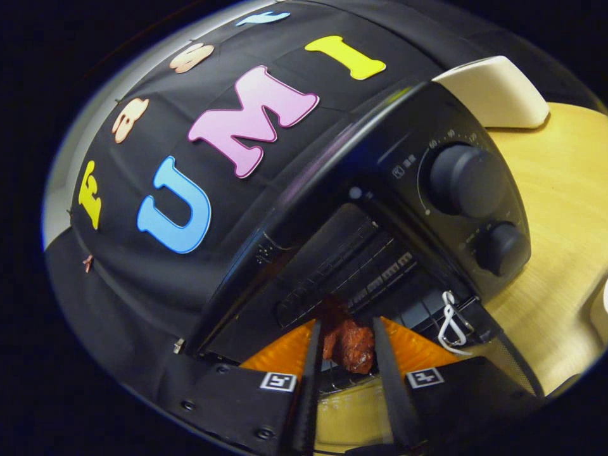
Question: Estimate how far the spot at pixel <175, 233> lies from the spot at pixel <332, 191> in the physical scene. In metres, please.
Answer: 0.747 m.

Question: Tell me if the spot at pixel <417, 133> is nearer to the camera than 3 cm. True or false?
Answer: False.

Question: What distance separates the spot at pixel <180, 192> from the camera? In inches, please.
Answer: 23.6 in.

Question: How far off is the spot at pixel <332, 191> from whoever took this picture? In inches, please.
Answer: 2.9 in.

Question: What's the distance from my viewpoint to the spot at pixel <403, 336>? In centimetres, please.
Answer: 9.3 cm.

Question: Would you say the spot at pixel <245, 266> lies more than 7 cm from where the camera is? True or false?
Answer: True.

